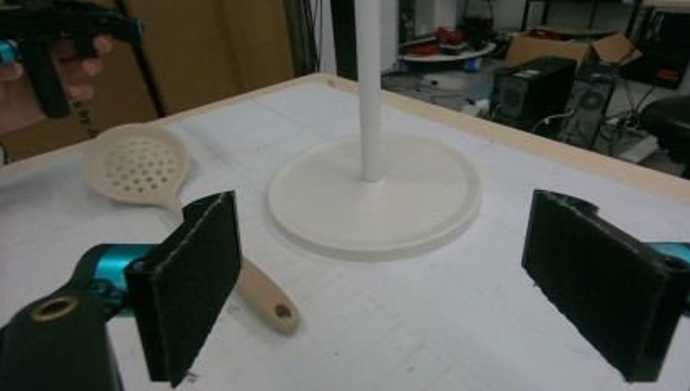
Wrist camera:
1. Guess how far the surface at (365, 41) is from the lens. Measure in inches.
The depth is 11.0 in.
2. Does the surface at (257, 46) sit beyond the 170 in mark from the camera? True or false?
False
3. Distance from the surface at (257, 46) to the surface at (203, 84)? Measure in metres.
0.318 m
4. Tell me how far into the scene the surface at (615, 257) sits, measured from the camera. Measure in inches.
Around 2.8 in.
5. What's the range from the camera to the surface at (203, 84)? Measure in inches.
That's 65.5 in.
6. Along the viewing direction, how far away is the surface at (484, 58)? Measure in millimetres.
I'd say 2864 mm.
